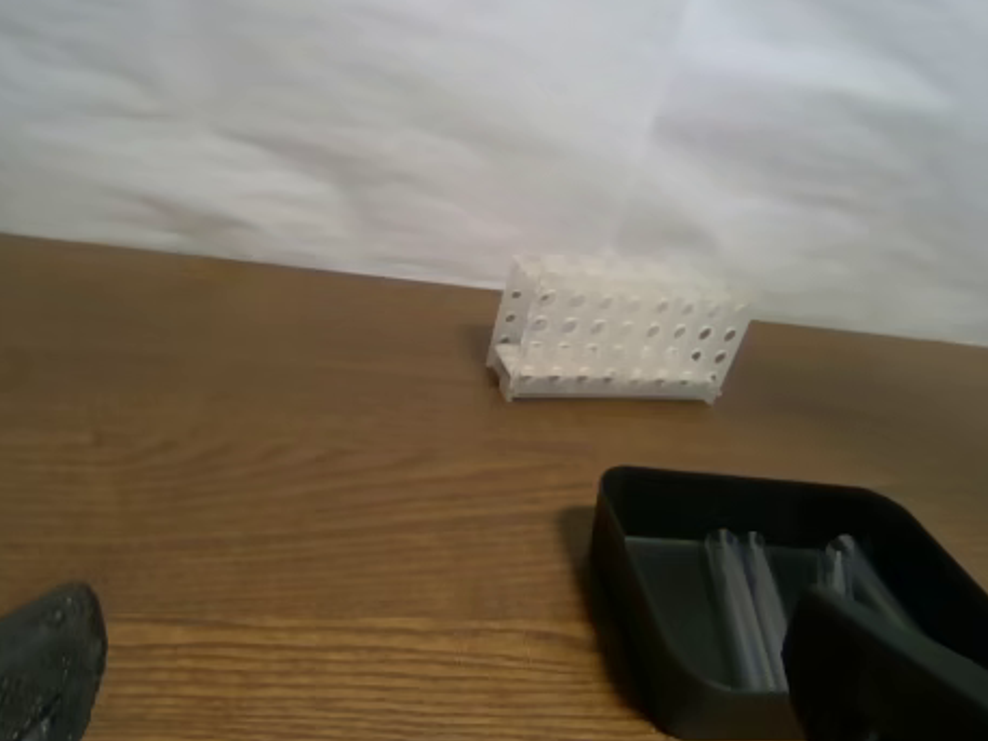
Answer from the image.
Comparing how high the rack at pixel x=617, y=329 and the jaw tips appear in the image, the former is higher.
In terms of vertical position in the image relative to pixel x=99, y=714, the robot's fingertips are further up.
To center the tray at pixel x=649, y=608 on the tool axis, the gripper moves 8.1 cm right and 15.3 cm down.
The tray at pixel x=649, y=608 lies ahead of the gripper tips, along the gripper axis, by 15.8 cm.
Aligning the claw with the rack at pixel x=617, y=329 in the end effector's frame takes 10.0 cm right and 12.2 cm down.
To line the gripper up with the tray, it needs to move 8.1 cm right.
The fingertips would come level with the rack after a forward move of 39.0 cm.
